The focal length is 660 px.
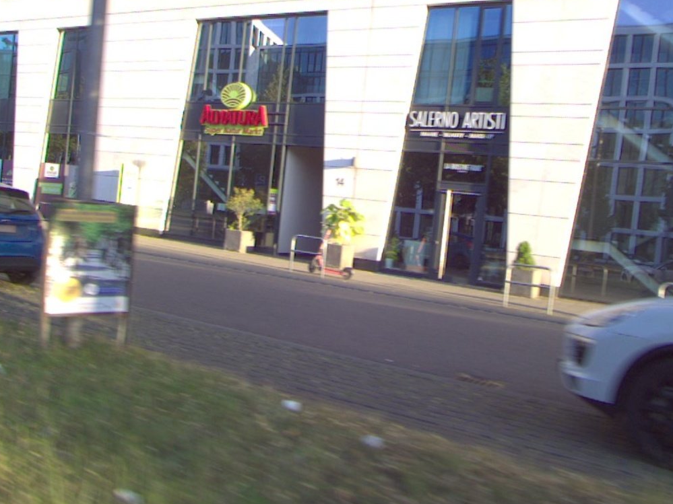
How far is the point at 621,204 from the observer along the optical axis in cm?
1786

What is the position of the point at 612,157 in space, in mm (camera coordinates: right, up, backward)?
(7549, 2475, -17993)

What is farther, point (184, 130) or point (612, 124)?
point (184, 130)

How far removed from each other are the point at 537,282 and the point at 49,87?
19.1 meters

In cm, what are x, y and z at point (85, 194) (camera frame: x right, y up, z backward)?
(-200, 44, -534)

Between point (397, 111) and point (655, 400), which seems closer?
point (655, 400)

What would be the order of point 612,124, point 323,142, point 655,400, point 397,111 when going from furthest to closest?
point 323,142 → point 397,111 → point 612,124 → point 655,400

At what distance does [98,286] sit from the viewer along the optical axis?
5.39 meters

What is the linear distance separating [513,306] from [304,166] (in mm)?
9292

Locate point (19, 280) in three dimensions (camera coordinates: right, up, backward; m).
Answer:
(-4.58, -0.40, -9.72)

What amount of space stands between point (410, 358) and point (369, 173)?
10723 millimetres

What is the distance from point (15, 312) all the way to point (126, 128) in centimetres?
1619

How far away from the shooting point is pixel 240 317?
923 centimetres

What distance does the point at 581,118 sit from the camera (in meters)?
15.2

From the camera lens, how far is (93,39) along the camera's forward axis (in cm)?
526

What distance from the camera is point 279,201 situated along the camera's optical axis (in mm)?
19517

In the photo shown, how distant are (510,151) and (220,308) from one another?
9036mm

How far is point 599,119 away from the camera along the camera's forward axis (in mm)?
15401

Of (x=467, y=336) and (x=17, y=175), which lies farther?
(x=17, y=175)

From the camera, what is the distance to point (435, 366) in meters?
7.48

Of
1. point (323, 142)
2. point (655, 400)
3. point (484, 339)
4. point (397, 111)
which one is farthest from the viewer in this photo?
point (323, 142)

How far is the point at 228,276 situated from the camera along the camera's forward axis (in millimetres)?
13877

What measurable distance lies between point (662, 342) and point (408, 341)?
4.49m
